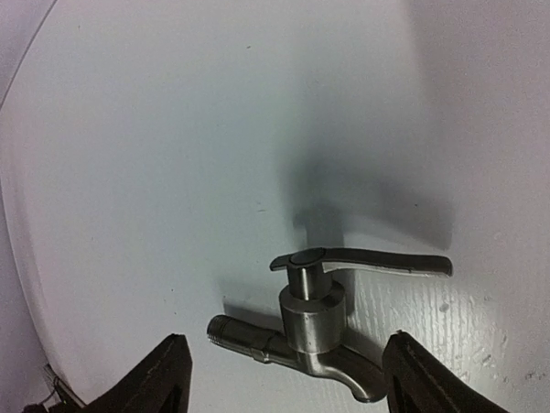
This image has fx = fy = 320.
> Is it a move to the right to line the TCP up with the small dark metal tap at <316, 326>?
Yes.
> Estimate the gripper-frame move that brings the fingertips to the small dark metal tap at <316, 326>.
Right 0.4 inches, down 0.9 inches, forward 1.2 inches.
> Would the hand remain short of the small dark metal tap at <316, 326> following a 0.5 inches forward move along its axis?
Yes.
